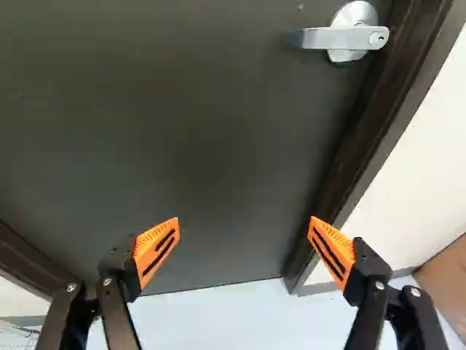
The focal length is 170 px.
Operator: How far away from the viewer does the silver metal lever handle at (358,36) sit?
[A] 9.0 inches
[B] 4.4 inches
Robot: A
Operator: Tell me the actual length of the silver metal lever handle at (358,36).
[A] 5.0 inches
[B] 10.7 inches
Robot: A
